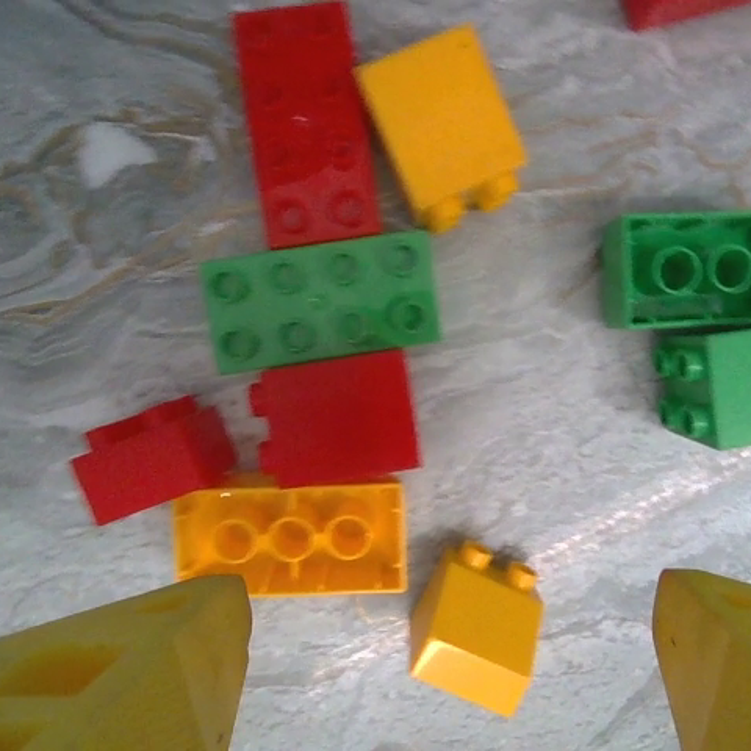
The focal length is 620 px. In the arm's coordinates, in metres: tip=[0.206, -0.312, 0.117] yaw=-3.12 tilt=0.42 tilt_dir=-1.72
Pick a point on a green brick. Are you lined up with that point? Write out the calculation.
Green brick: at (327, 301)
Spot straight below the gripper: (426, 478)
Error right in the image ≈ -0.027 m
Error up in the image ≈ 0.054 m
Image right, in the arm's axes = (cos(yaw), sin(yaw)) = (cos(-3.12), sin(-3.12)) = (-1.000, -0.022)
Image up, in the arm's axes = (-sin(yaw), cos(yaw)) = (0.022, -1.000)
Move = error right * image right + error up * image up = -0.027 * (-1.000, -0.022) + 0.054 * (0.022, -1.000) = (0.028, -0.053) m
Goal = tip + move = (0.206, -0.312) + (0.028, -0.053) = (0.234, -0.365) m
Distance to move = sqrt(0.028^2 + (-0.053)^2) = 0.060 m
Lined up (within 0.02 m)? 0.060 >= 0.02, so no
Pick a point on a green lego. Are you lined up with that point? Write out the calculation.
Green lego: at (712, 266)
Spot straight below the gripper: (426, 478)
Error right in the image ≈ 0.080 m
Error up in the image ≈ 0.062 m
Image right, in the arm's axes = (cos(yaw), sin(yaw)) = (cos(-3.12), sin(-3.12)) = (-1.000, -0.022)
Image up, in the arm's axes = (-sin(yaw), cos(yaw)) = (0.022, -1.000)
Move = error right * image right + error up * image up = 0.080 * (-1.000, -0.022) + 0.062 * (0.022, -1.000) = (-0.079, -0.064) m
Goal = tip + move = (0.206, -0.312) + (-0.079, -0.064) = (0.127, -0.376) m
Distance to move = sqrt((-0.079)^2 + (-0.064)^2) = 0.102 m
Lined up (within 0.02 m)? 0.102 >= 0.02, so no
